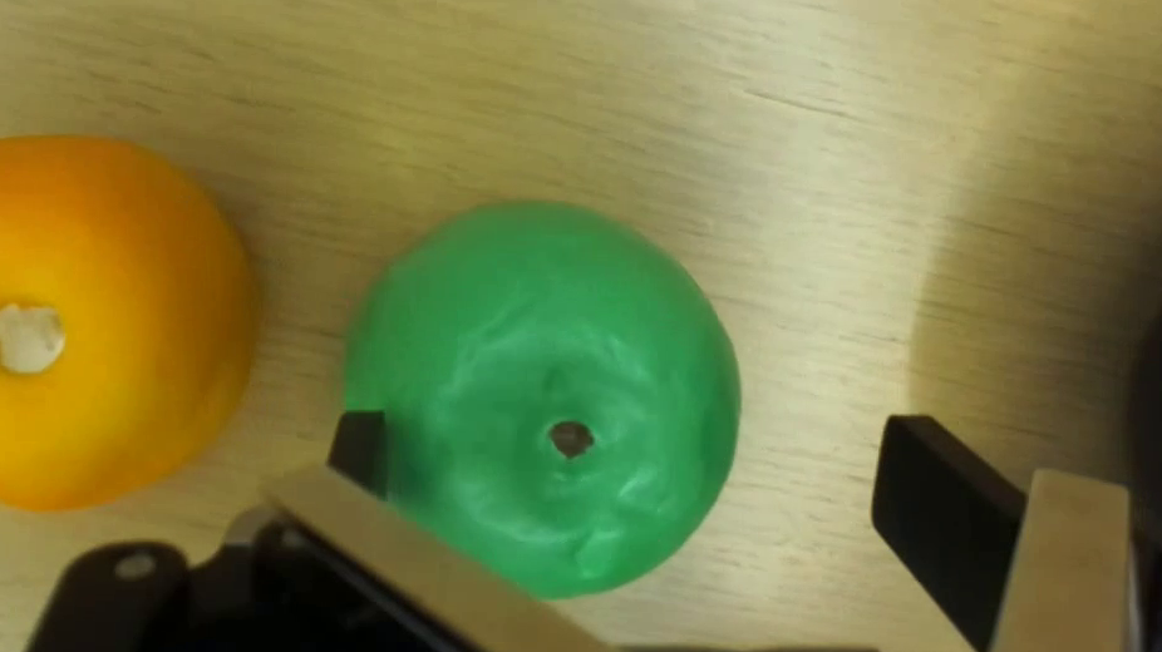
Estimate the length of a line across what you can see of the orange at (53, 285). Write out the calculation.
Physical span ~ 7.2 cm
Endpoints: (53, 137), (53, 508)
Span in pixels = 508 - 137 = 371 px
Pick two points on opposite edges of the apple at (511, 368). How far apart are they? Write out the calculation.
Physical span ~ 7.6 cm
Endpoints: (378, 282), (716, 501)
Span in pixels = sqrt((716 - 378)**2 + (501 - 282)**2) = 403 px
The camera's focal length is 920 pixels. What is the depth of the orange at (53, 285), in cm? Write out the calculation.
Depth = focal length * physical span / span in pixels = 920 * 7.2 / 371 = 17.9 cm
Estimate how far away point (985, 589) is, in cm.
13.0
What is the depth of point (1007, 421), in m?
0.235
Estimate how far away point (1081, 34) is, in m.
0.221
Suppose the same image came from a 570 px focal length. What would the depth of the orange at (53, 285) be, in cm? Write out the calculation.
Depth = focal length * physical span / span in pixels = 570 * 7.2 / 371 = 11.1 cm
